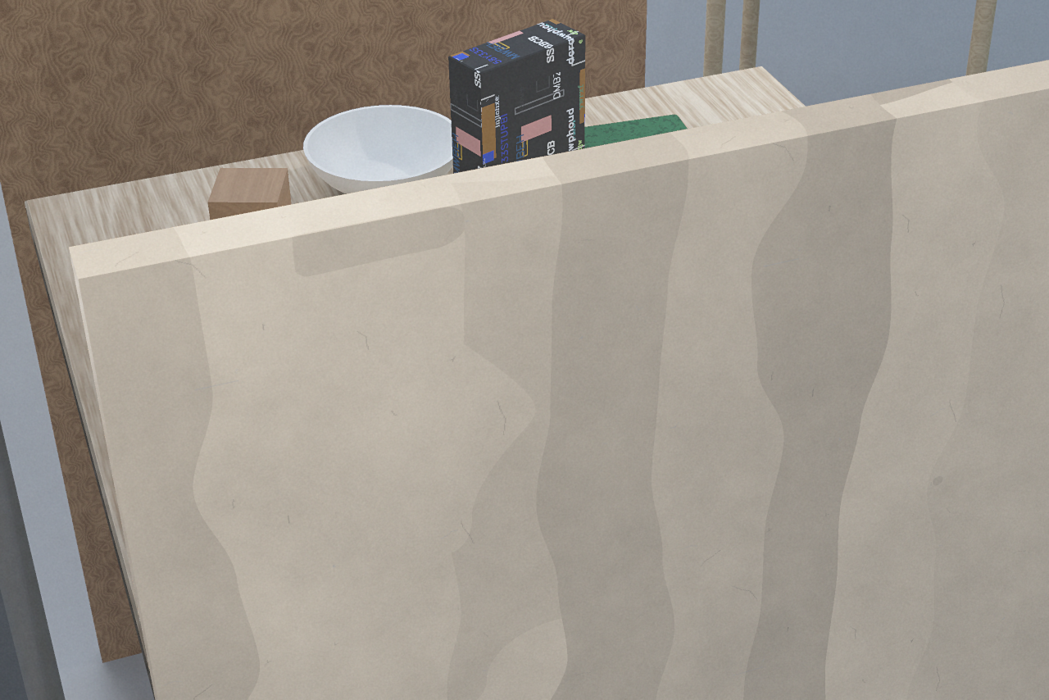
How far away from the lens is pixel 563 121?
1.211 m

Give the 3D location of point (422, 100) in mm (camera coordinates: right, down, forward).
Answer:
(-101, -248, 1746)

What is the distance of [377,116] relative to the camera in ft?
4.595

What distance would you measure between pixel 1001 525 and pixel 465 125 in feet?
1.757

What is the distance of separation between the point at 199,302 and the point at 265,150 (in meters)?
1.180

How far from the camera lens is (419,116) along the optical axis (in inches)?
54.94

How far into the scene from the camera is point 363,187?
130.8cm

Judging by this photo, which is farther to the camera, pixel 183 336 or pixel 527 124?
pixel 527 124

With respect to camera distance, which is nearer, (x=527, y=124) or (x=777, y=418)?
(x=777, y=418)

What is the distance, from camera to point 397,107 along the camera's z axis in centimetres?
139.8

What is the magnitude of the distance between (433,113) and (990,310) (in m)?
0.766

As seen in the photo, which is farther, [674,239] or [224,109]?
[224,109]

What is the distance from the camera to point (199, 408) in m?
0.580

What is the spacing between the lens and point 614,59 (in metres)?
1.798

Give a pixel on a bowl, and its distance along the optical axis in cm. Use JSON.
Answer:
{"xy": [379, 147], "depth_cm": 139.9}

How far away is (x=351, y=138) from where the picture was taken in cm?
139.4

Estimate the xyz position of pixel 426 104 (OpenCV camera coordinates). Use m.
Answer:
(-0.098, -0.245, 1.750)

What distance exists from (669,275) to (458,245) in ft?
0.273
